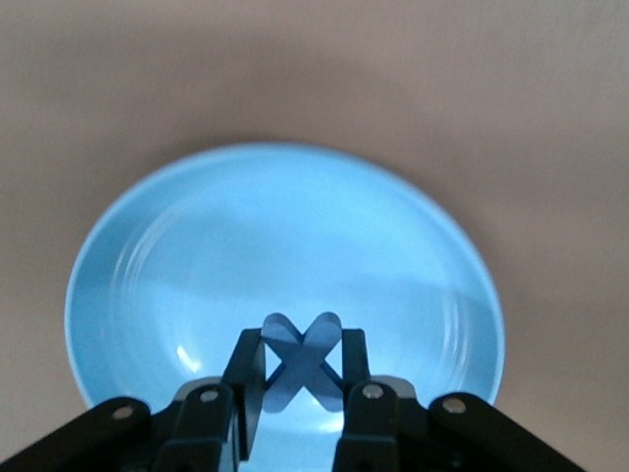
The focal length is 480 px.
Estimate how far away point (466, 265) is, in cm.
19.9
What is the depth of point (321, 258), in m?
0.216
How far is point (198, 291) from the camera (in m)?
0.226
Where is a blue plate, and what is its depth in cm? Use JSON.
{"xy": [239, 233], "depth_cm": 21.4}
